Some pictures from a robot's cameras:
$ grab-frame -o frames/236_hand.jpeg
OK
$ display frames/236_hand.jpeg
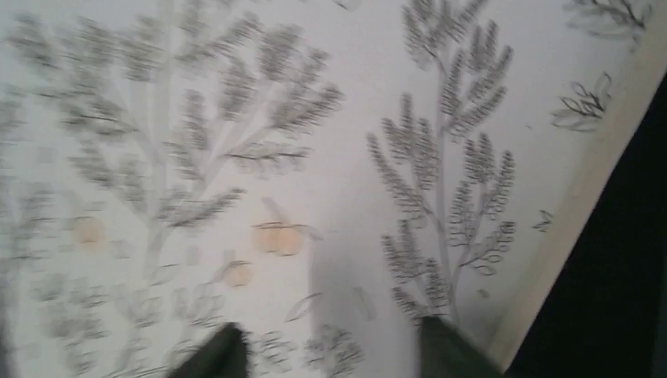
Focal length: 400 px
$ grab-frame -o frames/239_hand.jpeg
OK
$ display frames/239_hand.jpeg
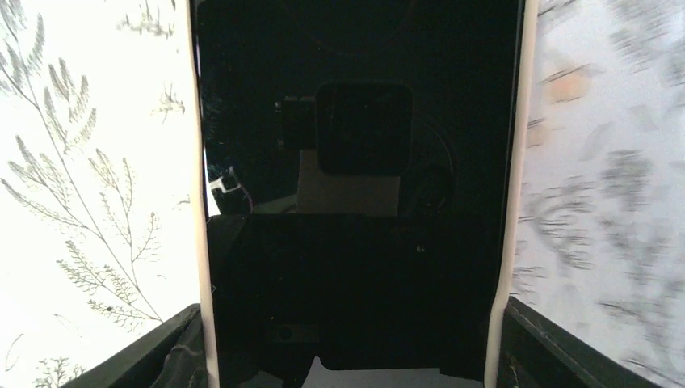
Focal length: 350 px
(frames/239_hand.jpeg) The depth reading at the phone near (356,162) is 7.5 centimetres.
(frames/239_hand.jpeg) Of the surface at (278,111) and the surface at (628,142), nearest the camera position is the surface at (278,111).
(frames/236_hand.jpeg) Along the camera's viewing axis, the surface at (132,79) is 11.8 centimetres out.
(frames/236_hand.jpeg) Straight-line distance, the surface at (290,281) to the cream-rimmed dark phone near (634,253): 9.2 centimetres.
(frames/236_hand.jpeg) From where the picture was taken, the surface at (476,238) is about 10.6 centimetres away.
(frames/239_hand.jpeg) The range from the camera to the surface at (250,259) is 7.8 centimetres.
